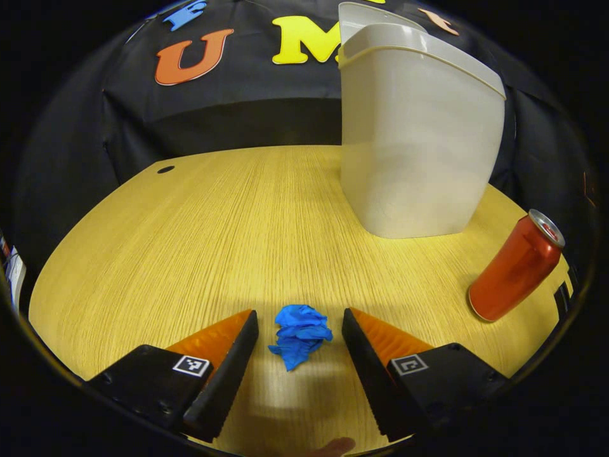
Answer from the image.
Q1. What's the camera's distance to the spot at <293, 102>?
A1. ~51 centimetres

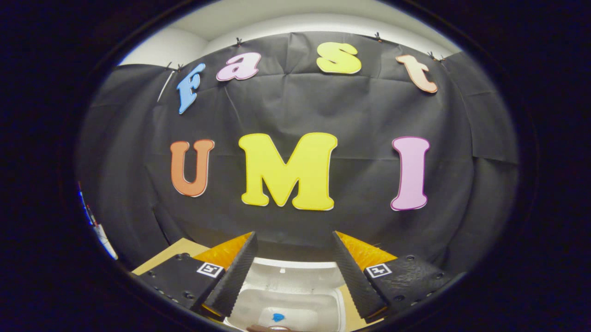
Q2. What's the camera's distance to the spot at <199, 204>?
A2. ~57 centimetres

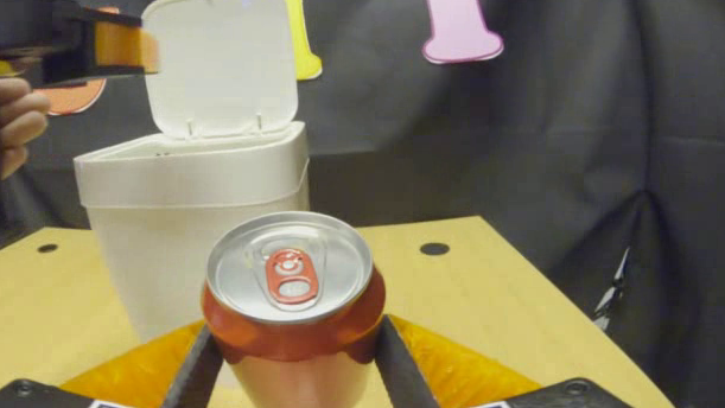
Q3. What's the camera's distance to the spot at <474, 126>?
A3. ~74 centimetres

